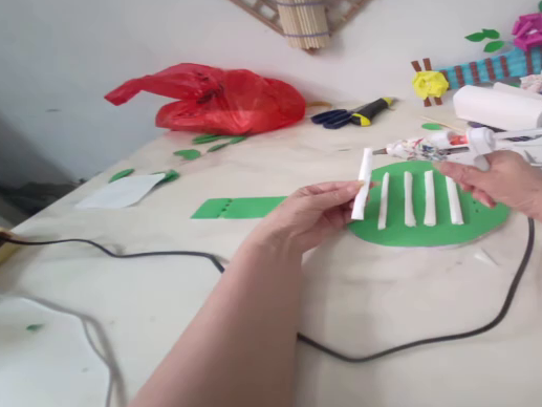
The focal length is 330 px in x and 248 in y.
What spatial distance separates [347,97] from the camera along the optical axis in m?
0.673

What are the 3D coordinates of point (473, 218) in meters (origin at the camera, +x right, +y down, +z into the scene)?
(0.210, 0.027, 0.315)

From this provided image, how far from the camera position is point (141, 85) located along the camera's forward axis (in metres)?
0.692

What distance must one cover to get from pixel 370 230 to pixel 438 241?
0.074 m

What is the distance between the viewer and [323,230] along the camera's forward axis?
353mm

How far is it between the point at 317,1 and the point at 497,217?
0.541 meters

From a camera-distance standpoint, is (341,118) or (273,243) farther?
(341,118)

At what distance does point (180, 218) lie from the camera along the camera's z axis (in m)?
0.486

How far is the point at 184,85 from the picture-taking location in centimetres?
68.5

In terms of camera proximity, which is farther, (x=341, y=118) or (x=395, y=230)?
(x=341, y=118)

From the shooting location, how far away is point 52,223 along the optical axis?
0.574m

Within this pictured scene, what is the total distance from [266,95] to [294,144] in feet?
0.462

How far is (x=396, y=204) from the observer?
1.195ft

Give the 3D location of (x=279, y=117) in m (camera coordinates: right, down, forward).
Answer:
(0.011, -0.211, 0.632)

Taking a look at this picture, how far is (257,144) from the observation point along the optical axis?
61.7 cm

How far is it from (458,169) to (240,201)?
29.6cm

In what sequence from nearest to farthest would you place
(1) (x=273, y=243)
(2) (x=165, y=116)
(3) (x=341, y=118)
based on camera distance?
1. (1) (x=273, y=243)
2. (3) (x=341, y=118)
3. (2) (x=165, y=116)

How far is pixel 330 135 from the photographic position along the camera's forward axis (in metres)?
0.569

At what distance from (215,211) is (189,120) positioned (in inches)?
11.91

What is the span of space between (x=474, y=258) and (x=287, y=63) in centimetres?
61.8

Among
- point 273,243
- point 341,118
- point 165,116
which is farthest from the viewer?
point 165,116

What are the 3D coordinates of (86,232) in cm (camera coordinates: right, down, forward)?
(-21.2, 4.1, 52.8)
